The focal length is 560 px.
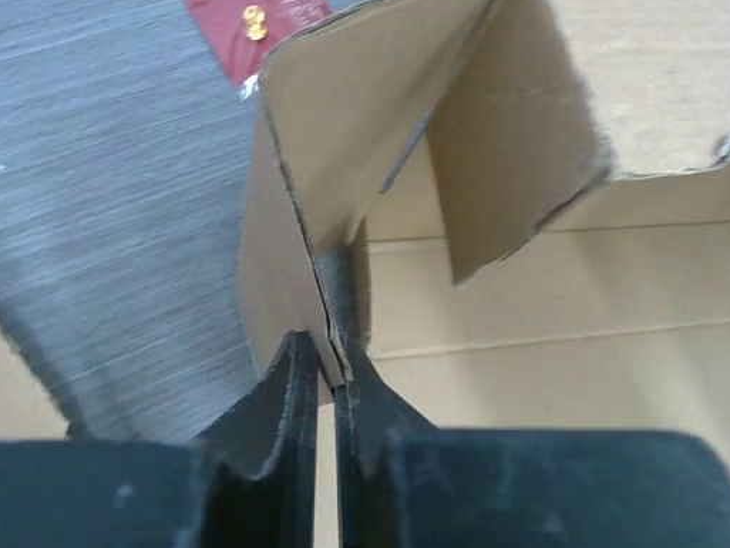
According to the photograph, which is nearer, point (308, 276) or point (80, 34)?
point (308, 276)

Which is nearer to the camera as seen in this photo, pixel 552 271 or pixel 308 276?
pixel 308 276

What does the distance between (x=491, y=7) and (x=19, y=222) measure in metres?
0.22

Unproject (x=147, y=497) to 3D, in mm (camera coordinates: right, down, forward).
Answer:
(-12, 13, 31)

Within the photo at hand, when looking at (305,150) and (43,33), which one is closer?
(305,150)

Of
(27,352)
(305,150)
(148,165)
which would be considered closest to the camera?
(305,150)

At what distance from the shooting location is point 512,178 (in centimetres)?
14.2

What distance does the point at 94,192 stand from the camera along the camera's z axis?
0.26m

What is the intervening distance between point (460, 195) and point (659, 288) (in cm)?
21.2

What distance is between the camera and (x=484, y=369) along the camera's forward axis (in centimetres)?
29.0

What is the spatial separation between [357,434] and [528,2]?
0.10 meters

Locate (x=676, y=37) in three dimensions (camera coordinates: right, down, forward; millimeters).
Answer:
(68, -52, 125)

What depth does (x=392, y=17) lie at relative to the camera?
124 millimetres

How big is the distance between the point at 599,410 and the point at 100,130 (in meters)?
0.29

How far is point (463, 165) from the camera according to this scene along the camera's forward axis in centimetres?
16.7

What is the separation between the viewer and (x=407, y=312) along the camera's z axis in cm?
28.5

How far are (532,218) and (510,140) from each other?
0.02m

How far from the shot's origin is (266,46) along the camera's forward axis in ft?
0.97

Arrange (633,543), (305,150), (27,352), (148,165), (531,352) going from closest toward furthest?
(633,543) < (305,150) < (27,352) < (148,165) < (531,352)

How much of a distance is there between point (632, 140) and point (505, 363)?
197 mm

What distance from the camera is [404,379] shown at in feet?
0.91

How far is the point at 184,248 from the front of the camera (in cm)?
26.5

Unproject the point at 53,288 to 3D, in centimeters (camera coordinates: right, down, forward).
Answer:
(-14.2, 0.6, 24.7)
